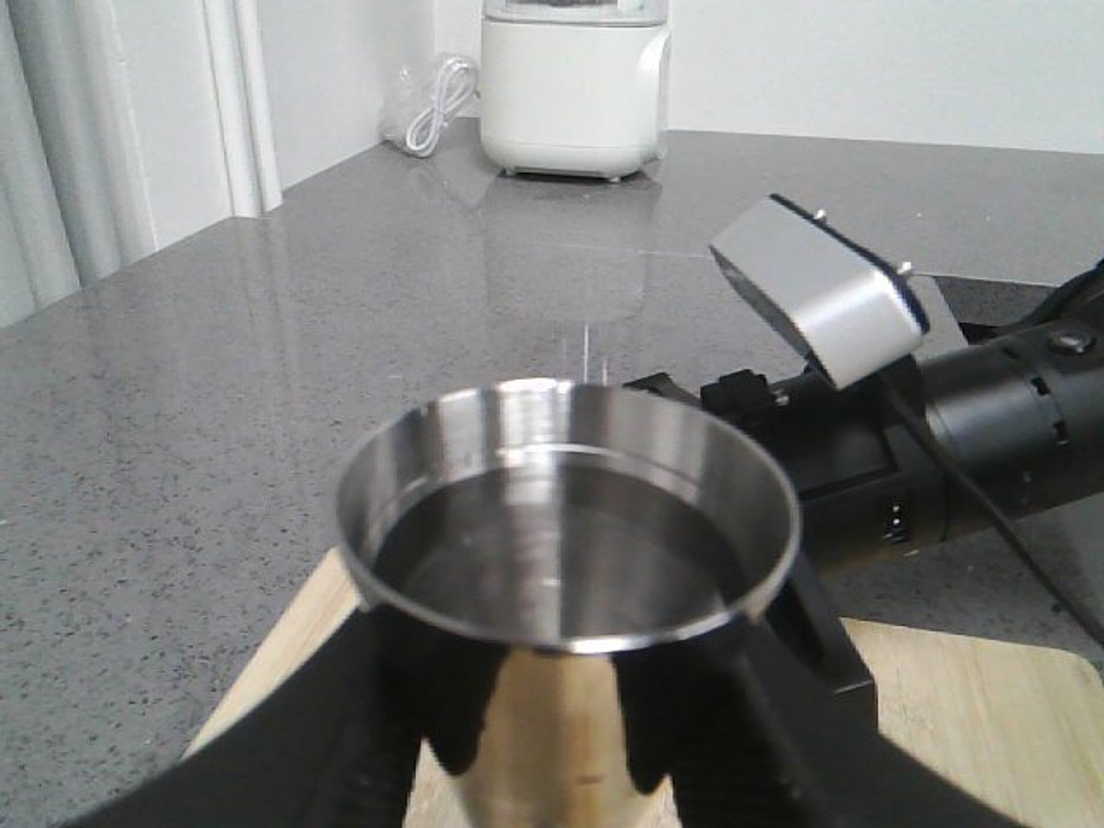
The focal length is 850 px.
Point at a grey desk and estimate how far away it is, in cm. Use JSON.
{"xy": [209, 433], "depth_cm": 44.9}
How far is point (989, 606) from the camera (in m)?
0.345
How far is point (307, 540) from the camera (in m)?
0.369
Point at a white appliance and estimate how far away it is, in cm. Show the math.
Location: (573, 88)
Edge pixels: (482, 91), (666, 91)
Span in the image = 666 − 482 = 184 px
Real span ≈ 20.4 cm
Distance from the camera = focal length × real span ÷ span in the image = 850 × 20.4 ÷ 184 = 94.2 cm
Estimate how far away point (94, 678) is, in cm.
29.7
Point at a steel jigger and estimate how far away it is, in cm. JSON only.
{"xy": [570, 520], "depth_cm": 10.9}
